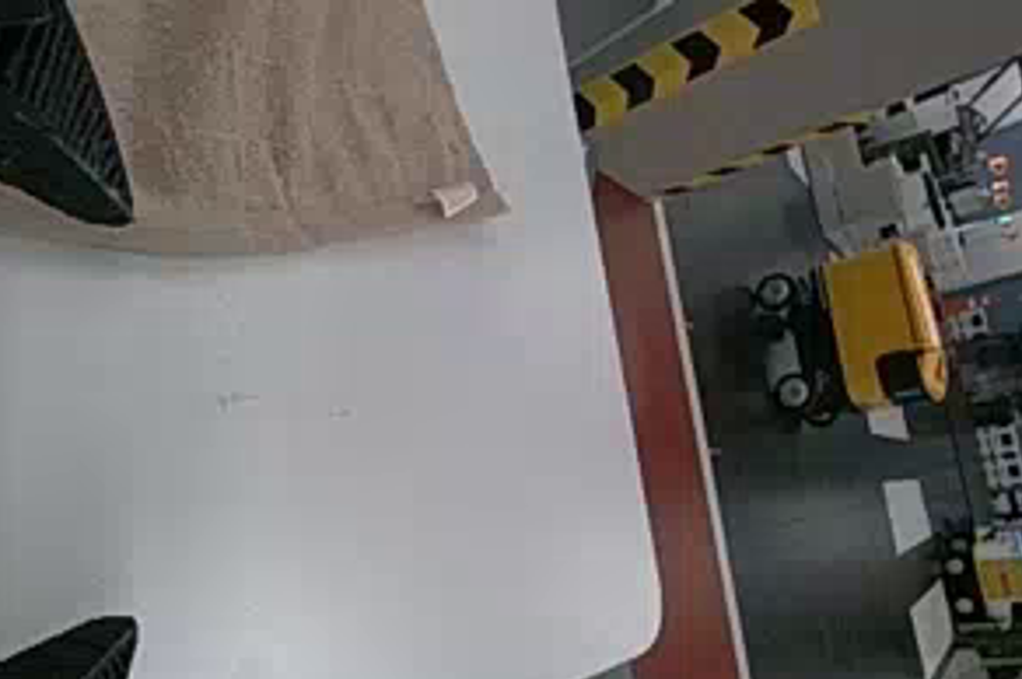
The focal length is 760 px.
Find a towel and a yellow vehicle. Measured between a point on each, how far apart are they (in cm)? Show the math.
Towel: pixel (288, 127), depth ≈ 30.2 cm
Yellow vehicle: pixel (855, 355), depth ≈ 360.1 cm
Difference across the image ≈ 205.5 cm
Depth difference = 360.1 − 30.2 = 329.9 cm
Distance = √(difference across the image² + depth difference²) = √(205.5² + 329.9²) = 388.7 cm
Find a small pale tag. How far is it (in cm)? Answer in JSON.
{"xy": [456, 197], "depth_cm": 37.4}
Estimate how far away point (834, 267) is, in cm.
369.4
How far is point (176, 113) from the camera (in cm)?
26.3
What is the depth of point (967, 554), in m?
7.32
